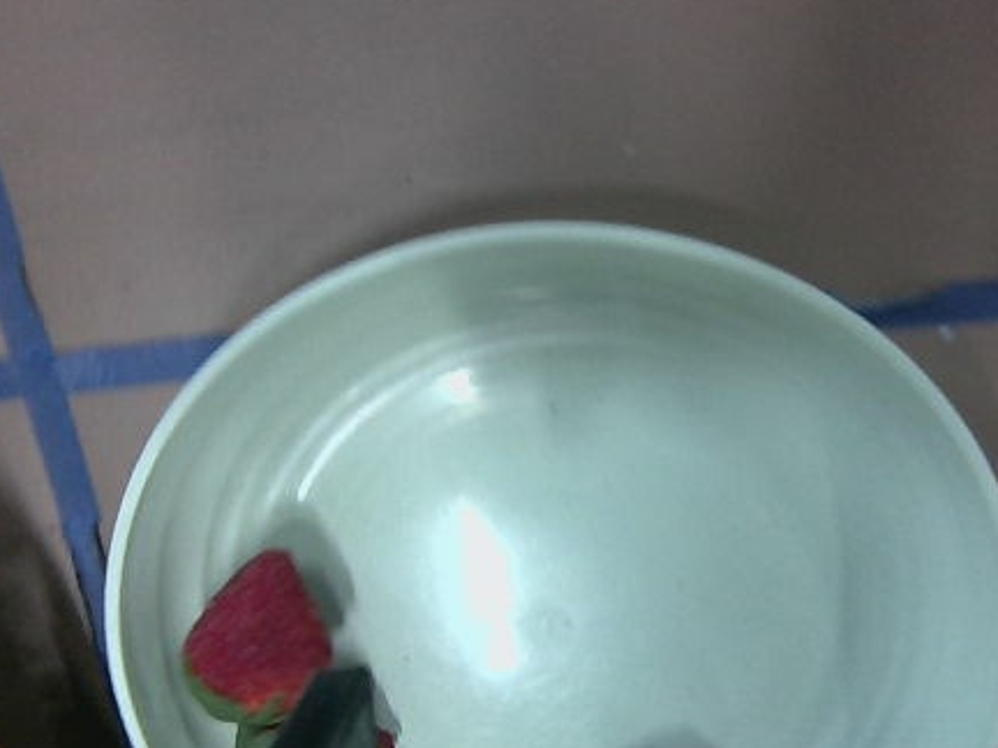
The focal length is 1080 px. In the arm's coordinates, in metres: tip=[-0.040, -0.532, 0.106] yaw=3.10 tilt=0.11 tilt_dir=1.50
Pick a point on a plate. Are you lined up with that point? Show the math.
Plate: at (620, 495)
Going straight down, the gripper lands at: (677, 501)
Gap right in the image ~ -0.013 m
Gap up in the image ~ 0.001 m
Image right, in the arm's axes = (cos(yaw), sin(yaw)) = (cos(3.10), sin(3.10)) = (-0.999, 0.042)
Image up, in the arm's axes = (-sin(yaw), cos(yaw)) = (-0.042, -0.999)
Move = gap right * image right + gap up * image up = -0.013 * (-0.999, 0.042) + 0.001 * (-0.042, -0.999) = (0.013, -0.002) m
Goal = tip + move = (-0.040, -0.532) + (0.013, -0.002) = (-0.027, -0.534) m
Length of the move = sqrt(0.013**2 + (-0.002)**2) = 0.013 m
Lined up (within 0.02 m)? 0.013 < 0.02, so yes
